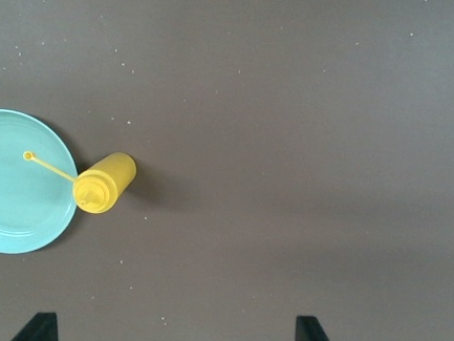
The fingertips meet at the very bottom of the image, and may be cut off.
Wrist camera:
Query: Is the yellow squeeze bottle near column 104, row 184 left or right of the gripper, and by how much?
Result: 9.3 centimeters to the left.
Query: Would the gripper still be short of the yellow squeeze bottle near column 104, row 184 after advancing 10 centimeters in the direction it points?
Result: Yes.
